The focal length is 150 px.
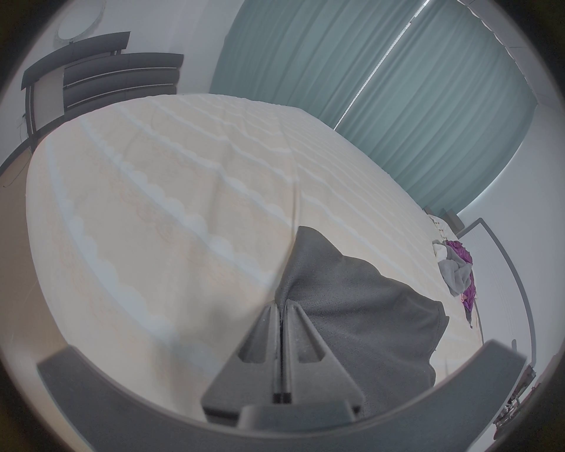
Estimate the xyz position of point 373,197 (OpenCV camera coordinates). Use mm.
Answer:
(271, -86, 405)

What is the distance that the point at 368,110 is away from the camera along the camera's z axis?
1042 mm

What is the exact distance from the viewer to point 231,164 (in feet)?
0.612

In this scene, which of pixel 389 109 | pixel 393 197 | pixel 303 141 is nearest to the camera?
pixel 303 141

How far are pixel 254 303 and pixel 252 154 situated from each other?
0.210m

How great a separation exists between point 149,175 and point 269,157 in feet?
0.586

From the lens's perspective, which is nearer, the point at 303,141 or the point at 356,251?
the point at 356,251

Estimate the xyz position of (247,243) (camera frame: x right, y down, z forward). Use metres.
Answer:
(-0.031, 0.015, 0.135)

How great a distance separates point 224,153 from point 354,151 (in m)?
0.855

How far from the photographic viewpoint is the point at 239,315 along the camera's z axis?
0.097 metres

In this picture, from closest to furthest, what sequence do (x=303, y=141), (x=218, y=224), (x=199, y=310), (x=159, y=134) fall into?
(x=199, y=310)
(x=218, y=224)
(x=159, y=134)
(x=303, y=141)

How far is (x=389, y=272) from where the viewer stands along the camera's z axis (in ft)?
0.714

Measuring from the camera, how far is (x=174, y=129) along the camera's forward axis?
0.184 m

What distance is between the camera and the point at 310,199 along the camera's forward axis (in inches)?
8.98

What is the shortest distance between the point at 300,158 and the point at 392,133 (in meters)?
1.418

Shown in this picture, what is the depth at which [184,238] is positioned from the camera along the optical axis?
0.107 m

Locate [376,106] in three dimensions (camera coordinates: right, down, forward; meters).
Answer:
(0.833, -1.063, 0.991)

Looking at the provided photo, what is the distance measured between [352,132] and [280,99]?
791 millimetres

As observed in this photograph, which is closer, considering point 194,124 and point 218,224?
point 218,224

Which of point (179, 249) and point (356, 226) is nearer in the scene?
point (179, 249)

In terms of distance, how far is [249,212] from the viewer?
15.5 cm

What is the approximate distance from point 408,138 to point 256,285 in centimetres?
171.6

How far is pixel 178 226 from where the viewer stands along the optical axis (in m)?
0.110
